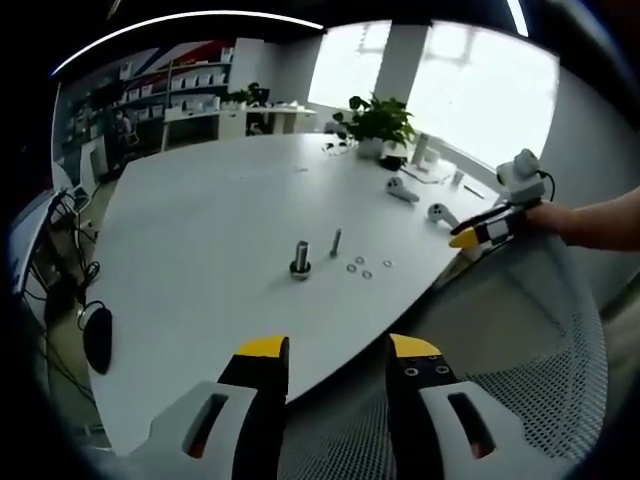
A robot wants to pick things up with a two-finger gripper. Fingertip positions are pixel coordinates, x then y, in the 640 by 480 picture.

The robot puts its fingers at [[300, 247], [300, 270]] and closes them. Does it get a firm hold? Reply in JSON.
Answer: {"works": true}

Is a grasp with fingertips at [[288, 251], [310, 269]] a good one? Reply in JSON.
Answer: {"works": true}

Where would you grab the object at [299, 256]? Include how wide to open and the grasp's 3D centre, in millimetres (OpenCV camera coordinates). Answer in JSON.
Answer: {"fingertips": [[284, 255], [317, 262]], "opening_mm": 54, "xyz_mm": [-53, 24, 340]}

